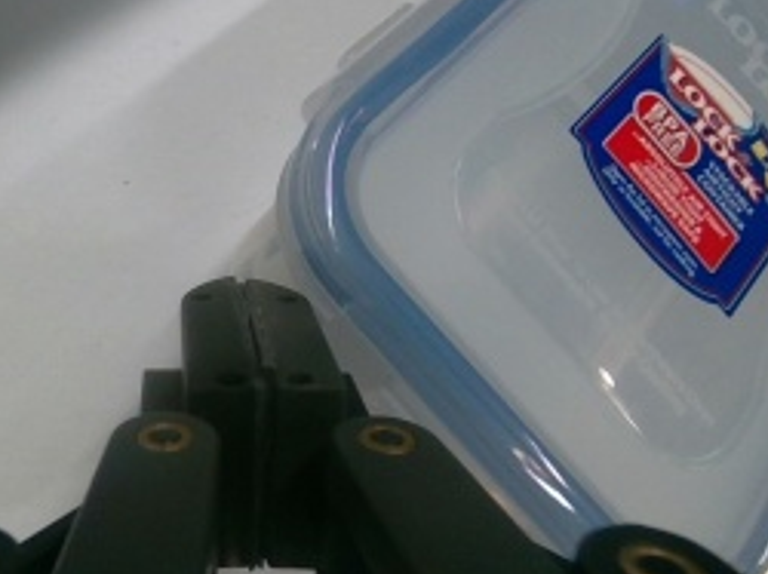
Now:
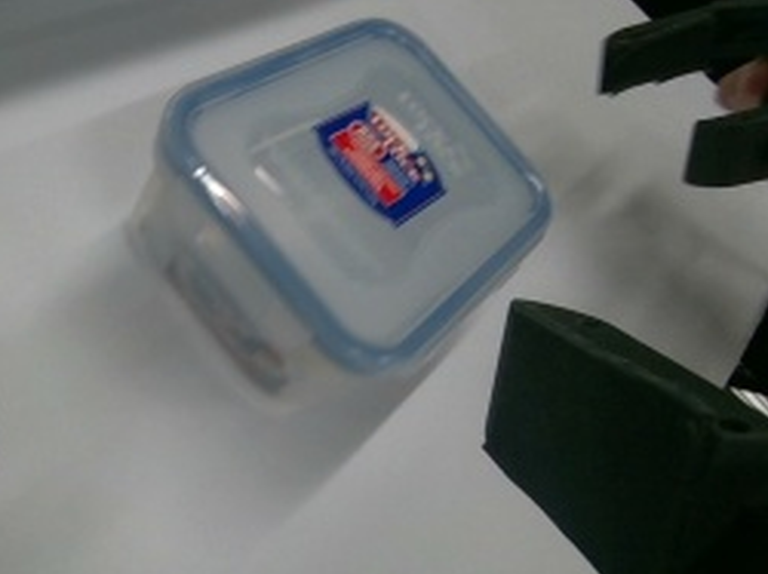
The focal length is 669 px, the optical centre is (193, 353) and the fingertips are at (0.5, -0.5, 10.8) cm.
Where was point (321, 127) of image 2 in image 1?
[585, 122]
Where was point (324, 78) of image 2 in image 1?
[575, 2]
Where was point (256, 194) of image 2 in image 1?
[488, 323]
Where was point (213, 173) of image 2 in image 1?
[404, 287]
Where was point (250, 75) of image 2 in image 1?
[445, 33]
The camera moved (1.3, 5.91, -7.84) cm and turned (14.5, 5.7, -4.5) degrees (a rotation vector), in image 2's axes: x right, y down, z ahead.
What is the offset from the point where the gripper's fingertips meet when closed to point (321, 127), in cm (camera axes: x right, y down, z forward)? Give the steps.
Match in image 1: (585, 122)
Lens distortion: small
Without the rotation = (585, 122) rotated by (-14.5, -5.7, 4.5) degrees = (494, 332)
Shift in y = 332 − 127 = 205 px
Pixels from centre = 332 − 353 = -21 px
Depth = (focal length × move down − pixels from centre × move ahead) ÷ shift = (669 × 5.91 − (-21) × (-7.84)) ÷ 205 = (3953.79 − 164.64) ÷ 205 = 3789.15 ÷ 205 = 18.5 cm
Right of the camera = (x − centre x) × depth ÷ focal length = (321 − 193) × 18.5 ÷ 669 = 3.5 cm
Down from the camera = (y − centre y) × depth ÷ focal length = (127 − 353) × 18.5 ÷ 669 = -6.2 cm
From the fingertips = (right, down, depth) − fingertips = (3.5, -6.2, 18.5) − (0.5, -0.5, 10.8) = (3.0, -5.7, 7.7) cm
If I closed now, would that point be between the fingertips? no
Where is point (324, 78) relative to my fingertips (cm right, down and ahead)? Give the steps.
Match in image 1: (575, 2)
Lens distortion: small
Without the rotation = (575, 2) rotated by (-14.5, -5.7, 4.5) degrees = (480, 231)
Shift in x = 480 − 324 = 156 px
Pixels from centre = 480 − 193 = 287 px
Depth = (focal length × move right − pixels from centre × move ahead) ÷ shift = (669 × 1.3 − 287 × (-7.84)) ÷ 156 = (869.7 − (-2250.08)) ÷ 156 = 3119.78 ÷ 156 = 20.0 cm
Right of the camera = (x − centre x) × depth ÷ focal length = (324 − 193) × 20.0 ÷ 669 = 3.9 cm
Down from the camera = (y − centre y) × depth ÷ focal length = (78 − 353) × 20.0 ÷ 669 = -8.2 cm
From the fingertips = (right, down, depth) − fingertips = (3.9, -8.2, 20.0) − (0.5, -0.5, 10.8) = (3.4, -7.7, 9.2) cm
If I closed now, would that point be between the fingertips? no
